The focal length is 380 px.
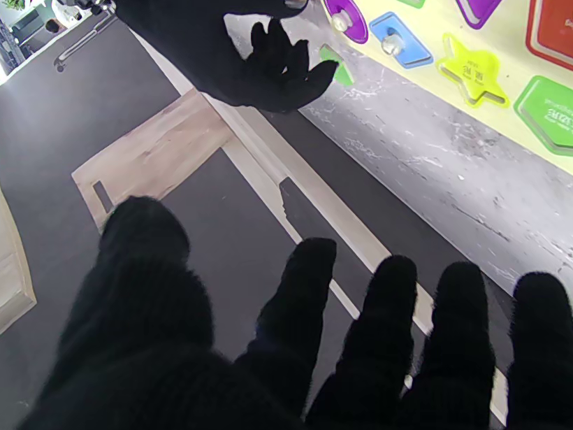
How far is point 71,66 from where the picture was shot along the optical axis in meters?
0.979

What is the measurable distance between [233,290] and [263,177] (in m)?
0.199

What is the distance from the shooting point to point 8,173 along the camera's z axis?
0.902 m

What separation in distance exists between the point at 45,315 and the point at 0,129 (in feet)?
1.741

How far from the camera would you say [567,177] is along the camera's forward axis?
205mm

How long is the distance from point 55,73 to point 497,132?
1085 millimetres

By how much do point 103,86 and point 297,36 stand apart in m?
0.670

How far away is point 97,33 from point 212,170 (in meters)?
0.576

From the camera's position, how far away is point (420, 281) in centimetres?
51.8

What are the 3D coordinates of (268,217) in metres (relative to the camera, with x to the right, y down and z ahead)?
(-0.028, 0.002, 0.647)

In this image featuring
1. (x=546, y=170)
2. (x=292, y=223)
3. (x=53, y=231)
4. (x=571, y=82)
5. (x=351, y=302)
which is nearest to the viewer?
(x=571, y=82)

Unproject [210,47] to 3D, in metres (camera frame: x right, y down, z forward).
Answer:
(-0.055, -0.122, 0.281)

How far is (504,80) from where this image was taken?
0.606ft

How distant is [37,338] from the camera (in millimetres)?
721

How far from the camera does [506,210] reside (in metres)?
0.297

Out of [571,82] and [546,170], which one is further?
[546,170]

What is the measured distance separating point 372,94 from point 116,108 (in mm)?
700

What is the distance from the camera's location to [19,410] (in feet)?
2.221

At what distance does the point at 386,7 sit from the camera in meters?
0.223

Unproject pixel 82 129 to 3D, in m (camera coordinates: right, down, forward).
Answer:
(-0.452, -0.191, 0.876)

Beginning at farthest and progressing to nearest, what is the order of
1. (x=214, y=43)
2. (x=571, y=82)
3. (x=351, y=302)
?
(x=351, y=302), (x=214, y=43), (x=571, y=82)

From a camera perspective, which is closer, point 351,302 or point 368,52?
point 368,52
